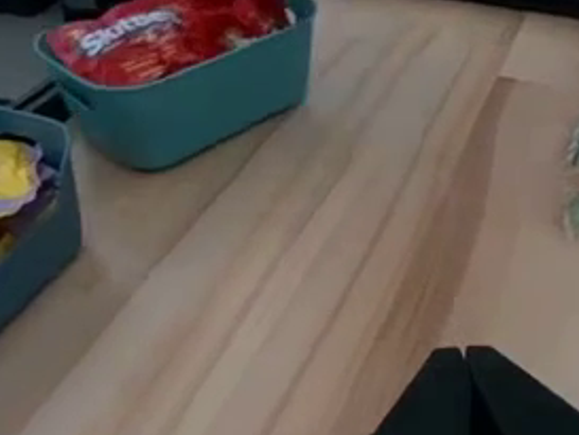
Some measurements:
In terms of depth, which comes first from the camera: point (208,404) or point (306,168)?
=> Point (208,404)
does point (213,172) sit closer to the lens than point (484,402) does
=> No
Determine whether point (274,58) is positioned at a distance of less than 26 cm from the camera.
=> No
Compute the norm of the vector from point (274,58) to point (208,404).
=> Roughly 21.7 cm
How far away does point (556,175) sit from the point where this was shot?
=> Roughly 38.2 cm
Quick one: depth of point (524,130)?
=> Roughly 41.9 cm
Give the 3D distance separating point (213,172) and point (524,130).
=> Roughly 19.3 cm
